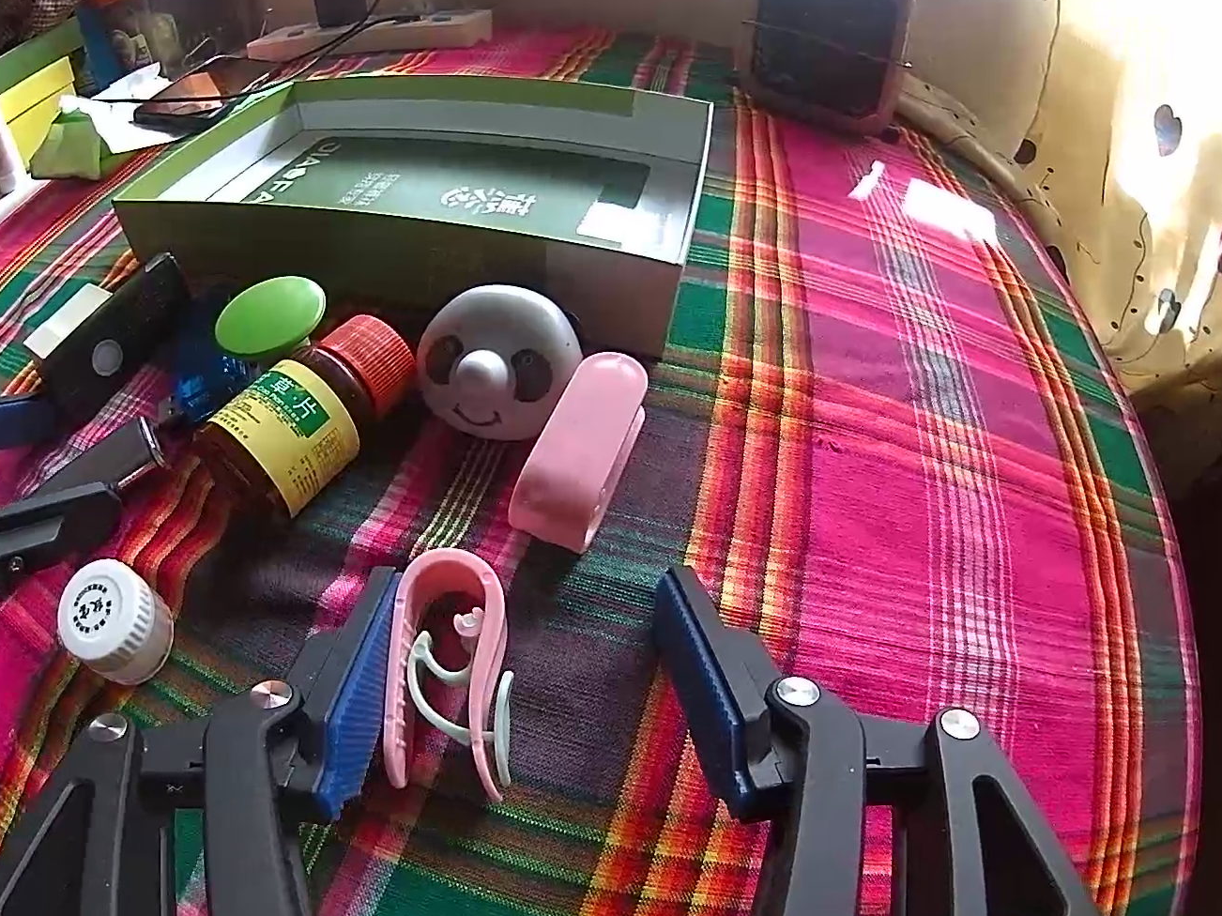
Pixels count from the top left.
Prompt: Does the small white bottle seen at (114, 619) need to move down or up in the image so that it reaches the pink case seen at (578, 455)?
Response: up

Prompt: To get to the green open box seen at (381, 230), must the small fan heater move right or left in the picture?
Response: left

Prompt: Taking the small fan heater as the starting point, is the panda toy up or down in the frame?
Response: down

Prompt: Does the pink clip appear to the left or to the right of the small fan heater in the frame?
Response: left

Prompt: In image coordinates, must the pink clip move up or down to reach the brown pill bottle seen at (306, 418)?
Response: up

